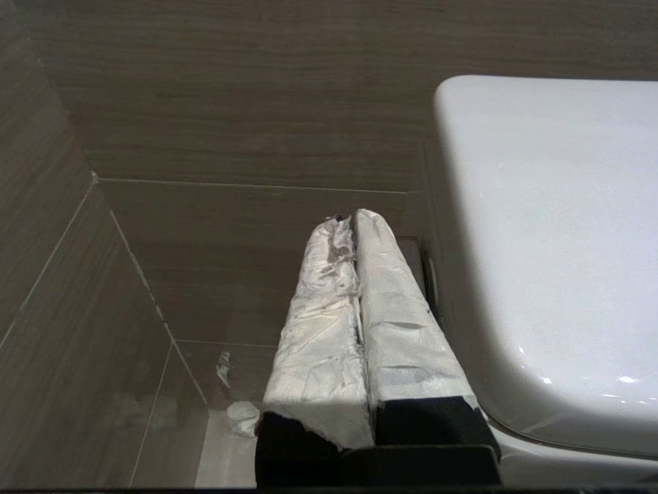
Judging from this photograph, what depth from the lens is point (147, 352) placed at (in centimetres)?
57.1

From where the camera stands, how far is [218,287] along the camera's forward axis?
0.561m

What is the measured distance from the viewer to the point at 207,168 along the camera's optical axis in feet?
1.386

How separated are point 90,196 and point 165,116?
11.4 centimetres

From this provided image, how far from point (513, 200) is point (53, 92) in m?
0.360

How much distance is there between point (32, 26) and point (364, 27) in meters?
0.252

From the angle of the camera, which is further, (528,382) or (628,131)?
(628,131)

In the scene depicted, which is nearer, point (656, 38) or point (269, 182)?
point (656, 38)

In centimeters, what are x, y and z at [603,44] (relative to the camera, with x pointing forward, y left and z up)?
(33.6, -20.2, 14.9)

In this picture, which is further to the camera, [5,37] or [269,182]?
[269,182]

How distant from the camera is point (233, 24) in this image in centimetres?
32.6

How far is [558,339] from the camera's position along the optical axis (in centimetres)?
14.0

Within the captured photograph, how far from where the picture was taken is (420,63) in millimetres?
347

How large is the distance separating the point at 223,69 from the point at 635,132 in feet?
0.921

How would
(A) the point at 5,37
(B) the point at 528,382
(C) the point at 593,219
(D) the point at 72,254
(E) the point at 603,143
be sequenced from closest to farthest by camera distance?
1. (B) the point at 528,382
2. (C) the point at 593,219
3. (E) the point at 603,143
4. (A) the point at 5,37
5. (D) the point at 72,254

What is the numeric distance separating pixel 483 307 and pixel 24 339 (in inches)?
13.44

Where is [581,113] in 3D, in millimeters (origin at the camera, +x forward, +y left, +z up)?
(233, -130, 68)

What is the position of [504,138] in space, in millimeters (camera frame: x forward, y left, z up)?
(214, -83, 51)

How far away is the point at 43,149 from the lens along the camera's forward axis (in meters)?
0.341

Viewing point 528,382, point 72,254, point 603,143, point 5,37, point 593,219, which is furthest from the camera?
point 72,254

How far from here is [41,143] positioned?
1.112 ft

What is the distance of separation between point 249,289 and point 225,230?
10.5 cm

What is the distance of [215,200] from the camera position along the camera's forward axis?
0.451 m
